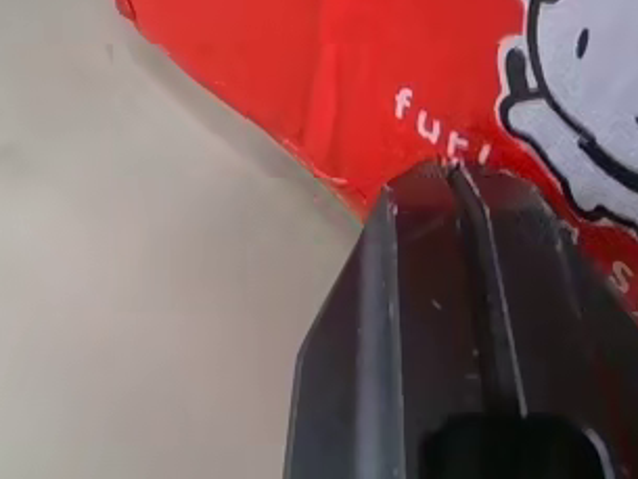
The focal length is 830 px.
<question>Based on this photo, what's the distance between the spot at pixel <105, 53> and the spot at pixel <429, 254>?
Options: 8 centimetres | 20 centimetres | 13 centimetres</question>
<answer>13 centimetres</answer>
<question>How far is the spot at pixel <105, 53> from me, looking through this camera?
Options: 18 centimetres | 28 centimetres</question>
<answer>18 centimetres</answer>
<question>Is the camera closer to the spot at pixel <114, 241> than to the spot at pixel <496, 103>?
Options: No | Yes</question>
<answer>No</answer>
<question>How far away does the spot at pixel <429, 254> sit from the point where this was shot?
Options: 4 centimetres | 2 centimetres | 7 centimetres</question>
<answer>7 centimetres</answer>
<question>Depth estimate for the spot at pixel <314, 84>, please.
Options: 5 centimetres | 18 centimetres | 12 centimetres | 8 centimetres</question>
<answer>12 centimetres</answer>
<question>Tell me the distance from the viewpoint to the spot at pixel <488, 132>.
Options: 9 centimetres | 20 centimetres</question>
<answer>9 centimetres</answer>
<question>Looking at this photo, what's the depth of the spot at pixel <532, 109>?
Options: 9 centimetres | 16 centimetres</question>
<answer>9 centimetres</answer>
<question>Please compute the straight-line distance between the spot at pixel <488, 132> and the spot at pixel <114, 241>.
Options: 8 centimetres | 2 centimetres | 4 centimetres | 14 centimetres</question>
<answer>8 centimetres</answer>
